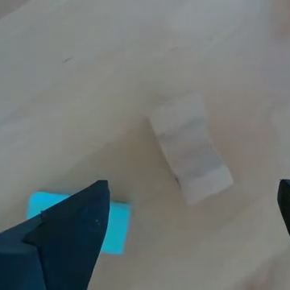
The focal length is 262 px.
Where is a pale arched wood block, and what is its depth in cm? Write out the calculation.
Pixel: (191, 157)
Edge pixels: (171, 99), (211, 195)
Apparent span = √((211 - 171)² + (195 - 99)²) = 104 px
True span ≈ 7.2 cm
Distance = focal length · true span / apparent span = 262 · 7.2 / 104 = 18.1 cm
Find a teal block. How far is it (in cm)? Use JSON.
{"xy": [117, 229], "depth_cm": 16.6}
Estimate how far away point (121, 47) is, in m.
0.159
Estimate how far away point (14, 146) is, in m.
0.158
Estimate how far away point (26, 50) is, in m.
0.151
